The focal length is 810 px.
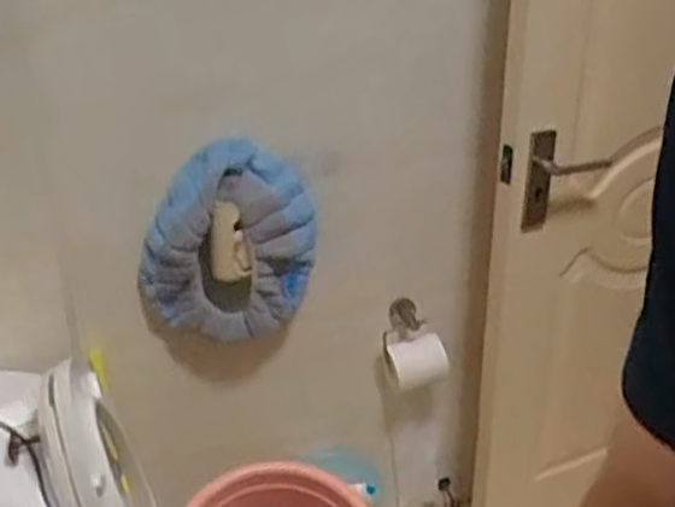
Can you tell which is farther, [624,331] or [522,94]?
[624,331]

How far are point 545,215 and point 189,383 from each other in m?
0.863

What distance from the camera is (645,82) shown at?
1.389 meters

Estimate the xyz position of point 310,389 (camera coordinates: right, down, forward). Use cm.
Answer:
(-6.9, 34.4, 205.6)

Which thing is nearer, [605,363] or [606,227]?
[606,227]

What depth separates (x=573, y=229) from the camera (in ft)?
4.810

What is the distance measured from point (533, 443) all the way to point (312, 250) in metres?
0.636

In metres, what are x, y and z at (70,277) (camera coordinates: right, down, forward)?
(-0.464, 0.041, 1.394)

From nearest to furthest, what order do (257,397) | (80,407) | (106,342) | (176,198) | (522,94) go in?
(80,407) → (522,94) → (176,198) → (106,342) → (257,397)

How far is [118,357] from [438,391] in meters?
0.673

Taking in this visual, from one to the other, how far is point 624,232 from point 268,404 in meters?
0.955

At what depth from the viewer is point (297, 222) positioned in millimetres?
1476

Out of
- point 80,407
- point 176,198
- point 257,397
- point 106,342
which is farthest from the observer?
point 257,397

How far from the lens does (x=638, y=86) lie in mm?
1383

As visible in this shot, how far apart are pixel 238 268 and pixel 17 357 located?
0.413 meters

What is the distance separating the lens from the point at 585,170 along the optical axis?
4.641 feet

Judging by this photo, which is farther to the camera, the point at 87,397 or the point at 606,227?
the point at 606,227

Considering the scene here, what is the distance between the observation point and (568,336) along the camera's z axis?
161.0cm

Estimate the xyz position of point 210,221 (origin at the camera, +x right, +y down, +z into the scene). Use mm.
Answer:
(-225, -56, 1425)

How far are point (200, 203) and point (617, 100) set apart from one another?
0.732 metres

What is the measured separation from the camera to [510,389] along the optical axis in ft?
5.268

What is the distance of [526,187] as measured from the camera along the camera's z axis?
1.357 m

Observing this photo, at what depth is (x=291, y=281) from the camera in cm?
151.1
